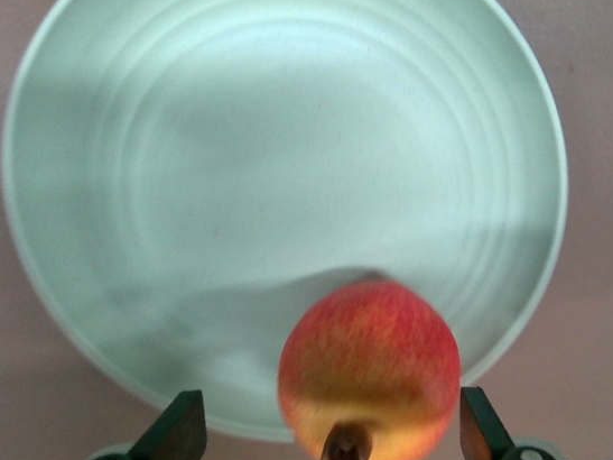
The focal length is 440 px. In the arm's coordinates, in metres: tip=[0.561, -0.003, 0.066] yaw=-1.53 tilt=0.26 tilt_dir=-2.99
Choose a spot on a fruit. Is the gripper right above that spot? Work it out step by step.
Fruit: pixel (370, 374)
Where the gripper would land: (332, 398)
Error right in the image ~ 0.014 m
Error up in the image ~ 0.014 m
Image right, in the arm's axes = (cos(yaw), sin(yaw)) = (cos(-1.53), sin(-1.53)) = (0.041, -0.999)
Image up, in the arm's axes = (-sin(yaw), cos(yaw)) = (0.999, 0.041)
Move = error right * image right + error up * image up = 0.014 * (0.041, -0.999) + 0.014 * (0.999, 0.041) = (0.015, -0.013) m
New position = tip + move = (0.561, -0.003) + (0.015, -0.013) = (0.576, -0.016) m
Length of the move = sqrt(0.015**2 + (-0.013)**2) = 0.01985 m
Lined up (within 0.02 m)? 0.01985 < 0.02, so yes
